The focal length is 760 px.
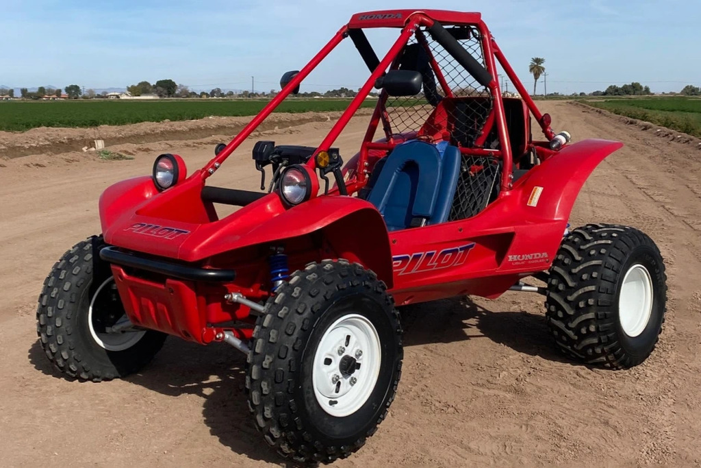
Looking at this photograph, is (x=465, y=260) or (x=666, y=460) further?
(x=465, y=260)

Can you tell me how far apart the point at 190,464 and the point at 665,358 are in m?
3.04

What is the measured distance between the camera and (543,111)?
4394 centimetres

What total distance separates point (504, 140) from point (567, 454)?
189 centimetres

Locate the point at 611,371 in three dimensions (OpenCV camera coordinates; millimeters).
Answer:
(1566, 825, 4570)

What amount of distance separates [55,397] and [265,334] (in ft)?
5.09

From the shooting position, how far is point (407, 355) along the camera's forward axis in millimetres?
4754

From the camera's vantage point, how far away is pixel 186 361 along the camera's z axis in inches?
181

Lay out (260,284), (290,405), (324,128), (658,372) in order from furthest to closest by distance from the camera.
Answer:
(324,128) > (658,372) > (260,284) > (290,405)

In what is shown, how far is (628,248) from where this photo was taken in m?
4.55

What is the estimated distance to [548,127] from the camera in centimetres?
538

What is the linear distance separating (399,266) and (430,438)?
0.88 metres

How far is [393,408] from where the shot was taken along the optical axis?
397 cm

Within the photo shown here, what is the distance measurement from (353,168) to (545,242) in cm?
165

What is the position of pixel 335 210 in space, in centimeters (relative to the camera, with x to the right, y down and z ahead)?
(-7, -10, 333)

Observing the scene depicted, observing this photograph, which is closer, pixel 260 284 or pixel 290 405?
pixel 290 405

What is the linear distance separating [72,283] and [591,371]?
3.01 metres

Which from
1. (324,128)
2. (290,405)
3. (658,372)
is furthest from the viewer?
(324,128)

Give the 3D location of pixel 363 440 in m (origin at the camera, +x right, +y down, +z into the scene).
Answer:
(0.06, 0.93, 3.43)

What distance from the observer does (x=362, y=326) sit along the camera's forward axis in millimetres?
3518

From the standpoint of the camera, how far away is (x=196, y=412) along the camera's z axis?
12.7 feet

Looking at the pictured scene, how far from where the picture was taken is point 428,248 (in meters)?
4.06

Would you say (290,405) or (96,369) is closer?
(290,405)
